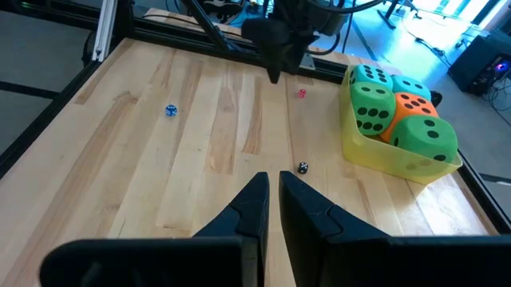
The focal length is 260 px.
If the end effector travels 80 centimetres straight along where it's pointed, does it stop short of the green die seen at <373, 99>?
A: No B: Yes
A
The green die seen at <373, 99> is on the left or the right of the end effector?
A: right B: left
A
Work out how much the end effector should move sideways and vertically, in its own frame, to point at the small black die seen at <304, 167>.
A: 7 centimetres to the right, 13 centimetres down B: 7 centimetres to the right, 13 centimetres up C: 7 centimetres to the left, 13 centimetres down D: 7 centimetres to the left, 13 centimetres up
A
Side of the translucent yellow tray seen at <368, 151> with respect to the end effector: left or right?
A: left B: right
B
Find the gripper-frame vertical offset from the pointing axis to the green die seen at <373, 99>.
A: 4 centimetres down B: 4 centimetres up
A
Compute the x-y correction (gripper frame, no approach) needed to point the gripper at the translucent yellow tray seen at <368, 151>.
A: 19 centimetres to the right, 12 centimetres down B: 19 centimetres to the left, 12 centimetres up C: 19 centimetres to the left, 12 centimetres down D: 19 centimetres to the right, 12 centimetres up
A
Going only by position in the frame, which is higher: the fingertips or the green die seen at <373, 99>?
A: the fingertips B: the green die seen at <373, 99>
B
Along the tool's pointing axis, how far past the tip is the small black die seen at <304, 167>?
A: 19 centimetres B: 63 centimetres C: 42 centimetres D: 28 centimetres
D
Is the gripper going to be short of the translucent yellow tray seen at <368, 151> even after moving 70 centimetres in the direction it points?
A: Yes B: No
B
